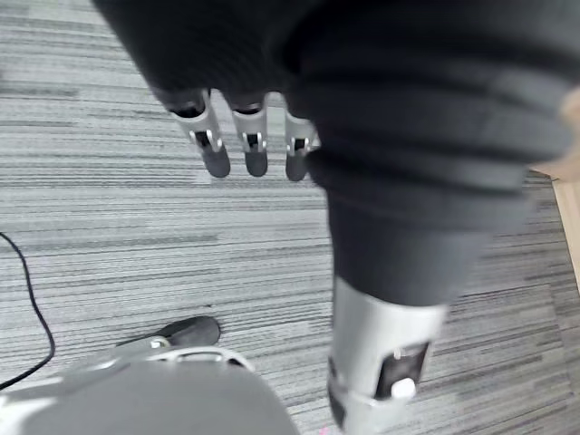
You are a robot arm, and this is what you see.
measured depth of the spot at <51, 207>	21.0 in
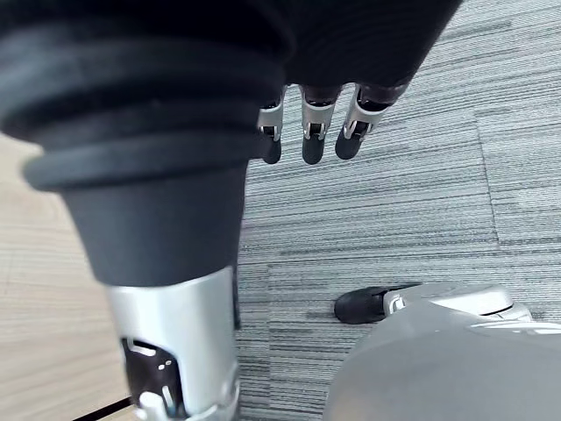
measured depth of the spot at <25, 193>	10.3 in
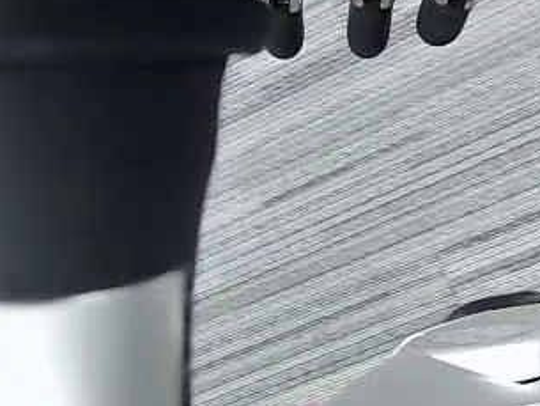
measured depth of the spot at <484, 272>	22.8 in
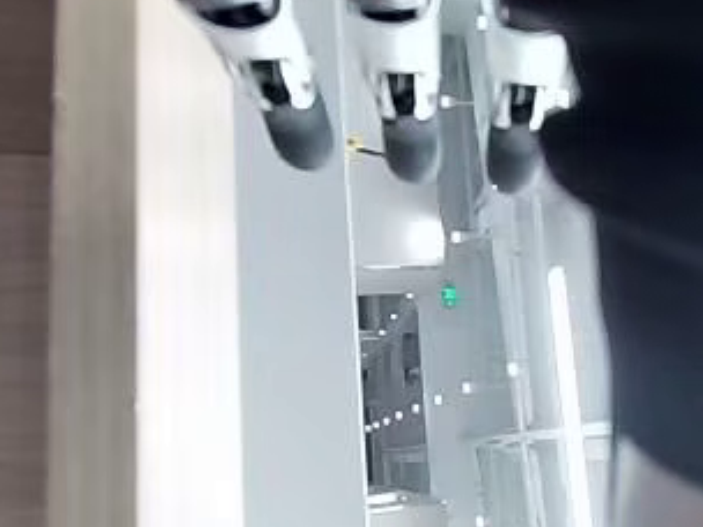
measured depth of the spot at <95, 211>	4.7 in
